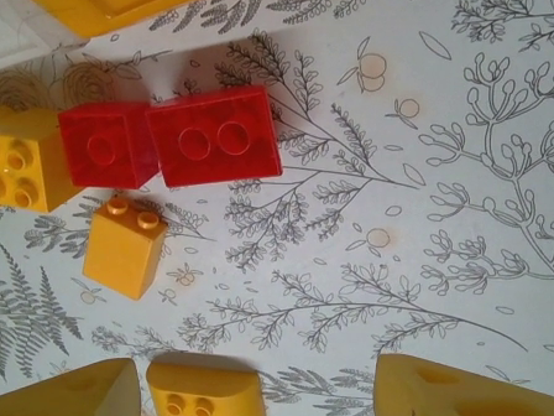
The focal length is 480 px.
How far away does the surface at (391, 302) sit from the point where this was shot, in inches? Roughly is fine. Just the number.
8

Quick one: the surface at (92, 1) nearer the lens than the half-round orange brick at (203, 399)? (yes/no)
yes

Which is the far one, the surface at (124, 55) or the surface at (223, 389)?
surface at (223, 389)

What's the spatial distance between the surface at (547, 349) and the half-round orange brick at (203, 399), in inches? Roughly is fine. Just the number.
6

